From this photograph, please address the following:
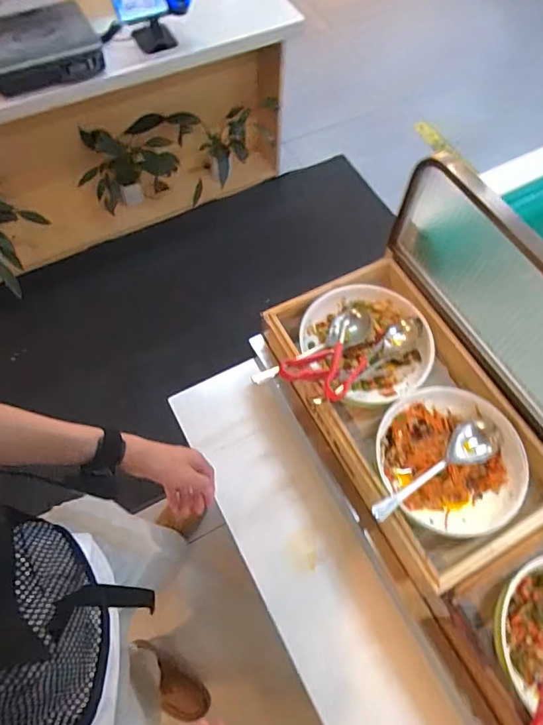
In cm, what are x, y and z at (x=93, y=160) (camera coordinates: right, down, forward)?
(-80.4, -91.5, 215.0)

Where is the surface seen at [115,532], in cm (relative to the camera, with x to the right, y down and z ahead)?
(-23.5, 25.6, 71.6)

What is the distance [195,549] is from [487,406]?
119.3 centimetres

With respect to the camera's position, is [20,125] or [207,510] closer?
[207,510]

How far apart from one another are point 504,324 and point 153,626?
141.0cm

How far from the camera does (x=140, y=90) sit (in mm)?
2093

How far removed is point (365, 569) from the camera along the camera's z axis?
87.8cm

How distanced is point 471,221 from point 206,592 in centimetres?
138.6

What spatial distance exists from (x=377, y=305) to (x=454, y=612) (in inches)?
21.65

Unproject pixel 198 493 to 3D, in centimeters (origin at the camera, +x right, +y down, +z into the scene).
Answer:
(-10.6, 19.1, 69.5)

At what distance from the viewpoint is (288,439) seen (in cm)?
100.1

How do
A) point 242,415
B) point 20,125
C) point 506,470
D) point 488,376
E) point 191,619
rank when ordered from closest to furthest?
point 506,470
point 488,376
point 242,415
point 191,619
point 20,125

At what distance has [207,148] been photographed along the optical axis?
2.304 m

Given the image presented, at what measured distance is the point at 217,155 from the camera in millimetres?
2316

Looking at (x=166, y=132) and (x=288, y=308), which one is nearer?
(x=288, y=308)

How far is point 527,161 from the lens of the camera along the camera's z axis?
1.020 metres

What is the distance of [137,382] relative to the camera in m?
2.333

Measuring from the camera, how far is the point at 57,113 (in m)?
2.019

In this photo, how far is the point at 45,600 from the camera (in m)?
0.466

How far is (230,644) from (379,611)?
85.6cm

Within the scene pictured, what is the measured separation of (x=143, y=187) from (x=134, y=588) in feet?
6.903

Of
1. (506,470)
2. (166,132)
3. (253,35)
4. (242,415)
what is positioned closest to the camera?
(506,470)
